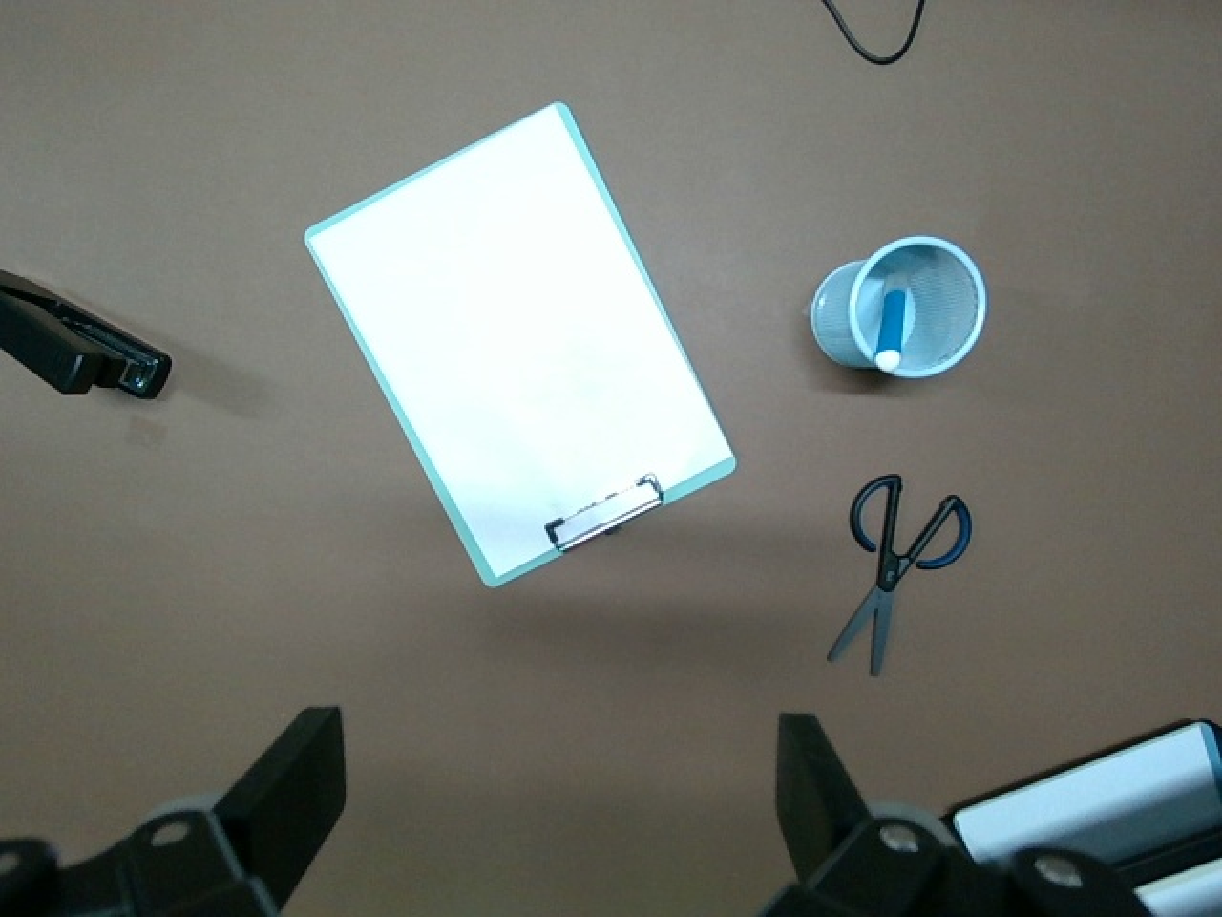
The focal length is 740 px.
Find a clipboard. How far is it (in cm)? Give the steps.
Position in the image: (489, 285)
Edges: (432, 166), (614, 530)
Size in the image = √((614 − 432)² + (530 − 166)²) = 407 px
Physical size ≈ 30.8 cm
Distance = focal length × physical size ÷ size in the image = 740 × 30.8 ÷ 407 = 56.0 cm
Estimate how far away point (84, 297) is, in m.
0.561
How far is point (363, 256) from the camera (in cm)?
55.9
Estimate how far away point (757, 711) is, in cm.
60.4
